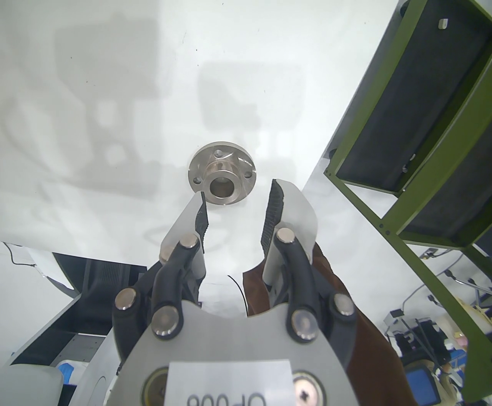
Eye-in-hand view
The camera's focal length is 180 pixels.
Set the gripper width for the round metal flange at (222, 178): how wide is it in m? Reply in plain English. Measured across, the round metal flange at (222, 178) comes to 0.055 m.
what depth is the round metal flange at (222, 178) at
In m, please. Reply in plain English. Measured from the camera, the round metal flange at (222, 178) is 0.145 m away.
